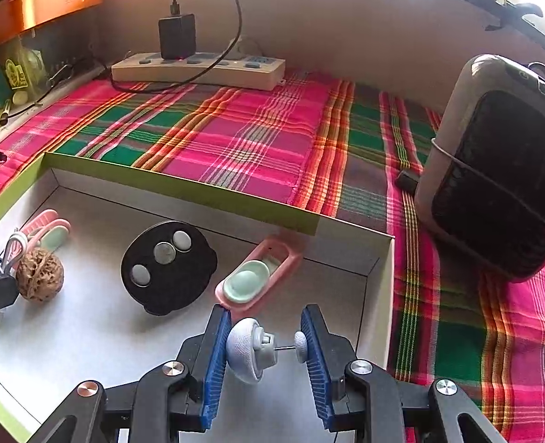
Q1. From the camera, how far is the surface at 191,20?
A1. Roughly 0.326 meters.

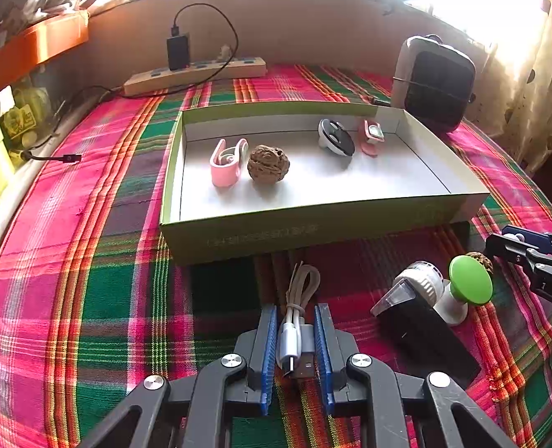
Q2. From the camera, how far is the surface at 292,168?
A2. Roughly 0.210 meters.

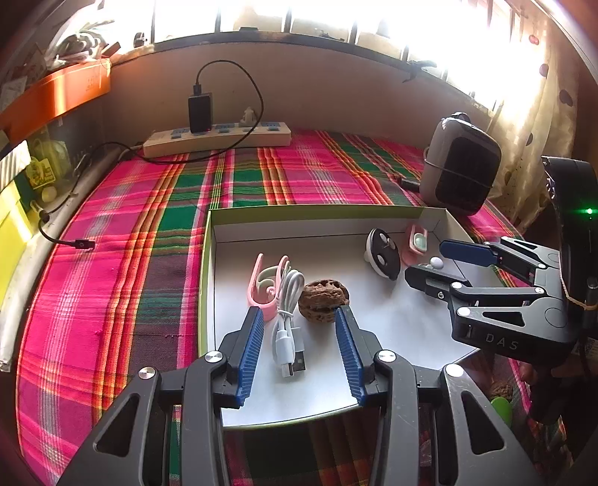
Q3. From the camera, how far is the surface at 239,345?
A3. Roughly 0.084 meters.

